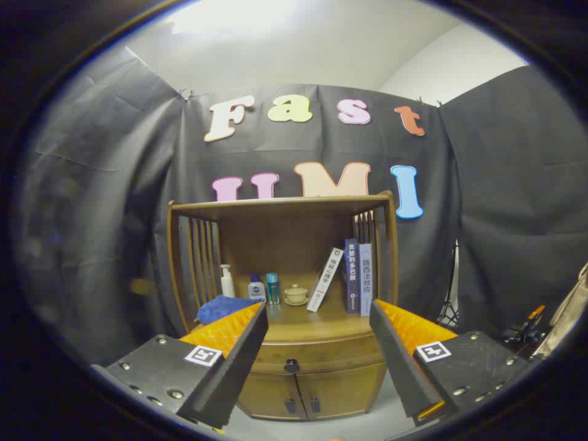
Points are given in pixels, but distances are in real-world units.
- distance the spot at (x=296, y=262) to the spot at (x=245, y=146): 66.6 centimeters
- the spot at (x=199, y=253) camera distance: 56.5 centimeters
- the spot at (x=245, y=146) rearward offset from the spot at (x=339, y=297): 21.4 centimeters
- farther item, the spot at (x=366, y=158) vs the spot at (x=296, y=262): the spot at (x=366, y=158)
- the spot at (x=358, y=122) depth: 95.8 centimeters
